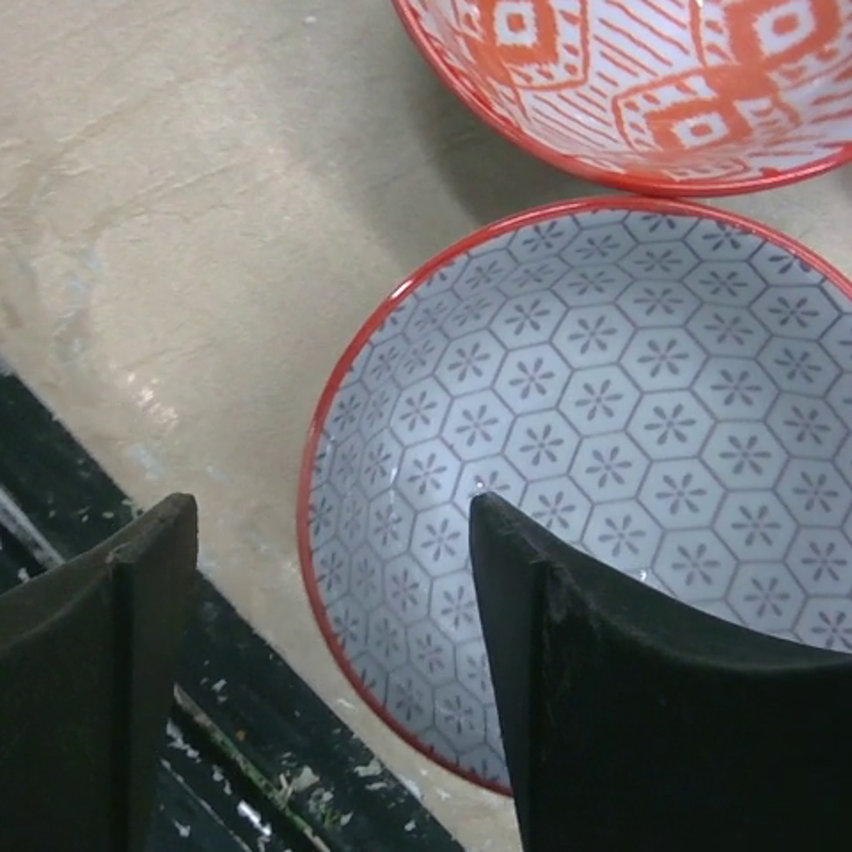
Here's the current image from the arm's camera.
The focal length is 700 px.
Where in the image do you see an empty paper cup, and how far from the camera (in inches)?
Not found

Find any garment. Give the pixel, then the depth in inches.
Not in this picture

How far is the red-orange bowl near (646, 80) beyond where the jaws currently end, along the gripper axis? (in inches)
Approx. 3.1 inches

